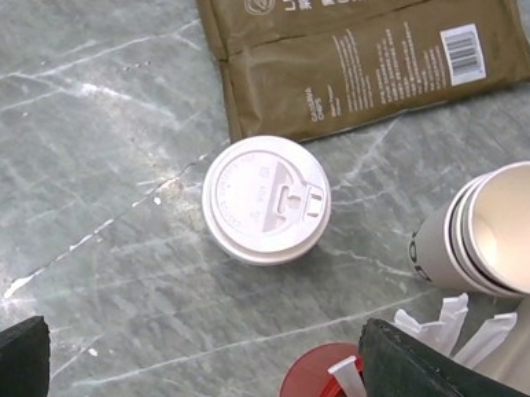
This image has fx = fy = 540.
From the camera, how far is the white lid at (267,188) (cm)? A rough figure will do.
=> Approximately 37 cm.
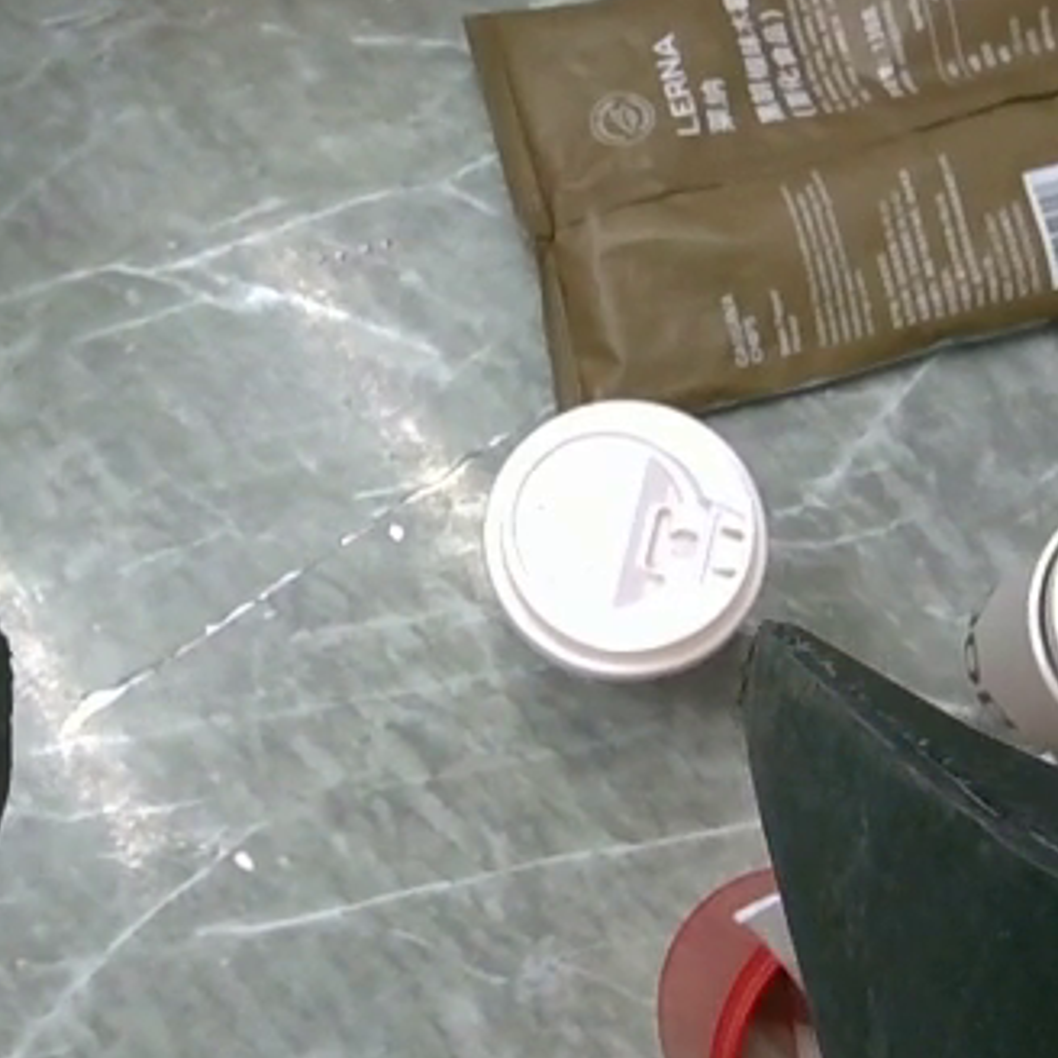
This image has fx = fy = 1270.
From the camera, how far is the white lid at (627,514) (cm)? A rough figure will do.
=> Approximately 40 cm.
